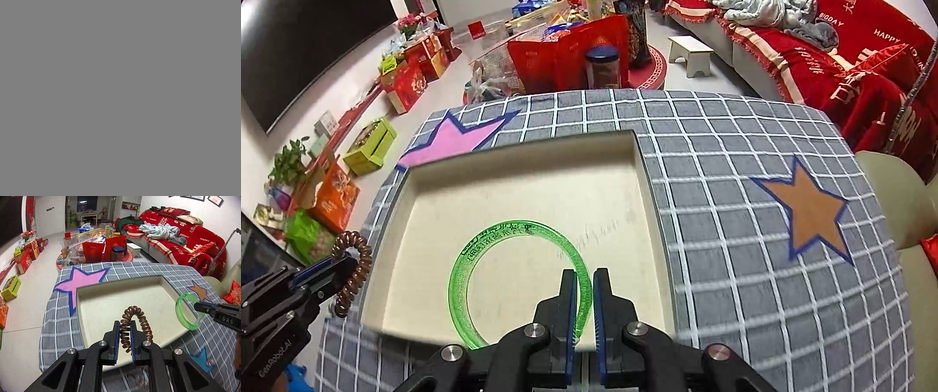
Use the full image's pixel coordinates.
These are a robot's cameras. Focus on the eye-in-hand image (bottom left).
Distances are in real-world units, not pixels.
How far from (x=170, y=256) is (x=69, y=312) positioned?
1.242 metres

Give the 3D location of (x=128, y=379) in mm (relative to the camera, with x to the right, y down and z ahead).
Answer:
(13, 163, 144)

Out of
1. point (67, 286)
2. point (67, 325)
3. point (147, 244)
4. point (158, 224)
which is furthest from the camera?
point (158, 224)

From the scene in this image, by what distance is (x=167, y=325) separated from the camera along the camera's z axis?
23.5cm

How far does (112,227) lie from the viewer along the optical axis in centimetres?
95.0

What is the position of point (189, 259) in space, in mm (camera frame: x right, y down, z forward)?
(723, -376, 851)

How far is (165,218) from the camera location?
1594 millimetres

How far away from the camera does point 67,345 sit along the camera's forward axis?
7.08 inches

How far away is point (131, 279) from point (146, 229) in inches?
62.48

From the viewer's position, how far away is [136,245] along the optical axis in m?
1.817

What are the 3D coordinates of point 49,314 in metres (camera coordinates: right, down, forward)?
(-0.194, 0.052, 0.225)

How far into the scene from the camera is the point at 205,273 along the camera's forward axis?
71.9 centimetres

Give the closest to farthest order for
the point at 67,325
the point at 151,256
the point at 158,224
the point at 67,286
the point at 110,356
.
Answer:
the point at 110,356, the point at 67,325, the point at 67,286, the point at 151,256, the point at 158,224

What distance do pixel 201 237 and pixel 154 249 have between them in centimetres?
87.1

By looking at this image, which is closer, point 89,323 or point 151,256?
point 89,323

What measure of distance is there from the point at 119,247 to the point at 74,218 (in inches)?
209.21

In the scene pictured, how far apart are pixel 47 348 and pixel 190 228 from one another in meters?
2.104

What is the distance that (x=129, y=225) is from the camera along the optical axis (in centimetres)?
207.1

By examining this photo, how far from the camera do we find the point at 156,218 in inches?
71.36

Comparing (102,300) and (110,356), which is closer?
(110,356)

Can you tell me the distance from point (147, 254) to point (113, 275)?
1.590m

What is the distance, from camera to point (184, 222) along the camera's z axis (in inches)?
48.02

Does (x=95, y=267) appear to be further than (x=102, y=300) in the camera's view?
Yes
